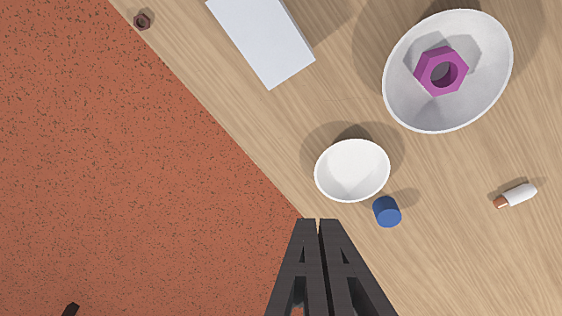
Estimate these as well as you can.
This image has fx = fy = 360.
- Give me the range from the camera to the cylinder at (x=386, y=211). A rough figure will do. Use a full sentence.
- In camera coordinates, the cylinder at (x=386, y=211) has a depth of 0.41 metres.
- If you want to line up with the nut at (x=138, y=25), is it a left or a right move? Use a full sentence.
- The side of the gripper that the nut at (x=138, y=25) is on is the left.
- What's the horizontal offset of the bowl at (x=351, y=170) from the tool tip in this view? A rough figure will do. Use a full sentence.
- Taken left-right from the claw, the bowl at (x=351, y=170) is located 0.07 metres right.
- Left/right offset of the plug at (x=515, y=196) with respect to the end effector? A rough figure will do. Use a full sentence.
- The left/right gap between the gripper fingers and the plug at (x=515, y=196) measures 0.26 metres right.
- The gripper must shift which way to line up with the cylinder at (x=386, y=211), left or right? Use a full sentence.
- The lateral correction needed for the cylinder at (x=386, y=211) is to the right.
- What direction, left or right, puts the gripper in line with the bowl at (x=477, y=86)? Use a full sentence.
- The side of the gripper that the bowl at (x=477, y=86) is on is the right.
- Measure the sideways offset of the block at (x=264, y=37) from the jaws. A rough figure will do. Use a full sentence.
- The left-right offset of the block at (x=264, y=37) with respect to the end effector is 0.02 metres left.
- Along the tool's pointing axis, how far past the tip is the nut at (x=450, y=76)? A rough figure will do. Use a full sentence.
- The along-axis distance from the fingertips to the nut at (x=450, y=76) works out to 0.27 metres.
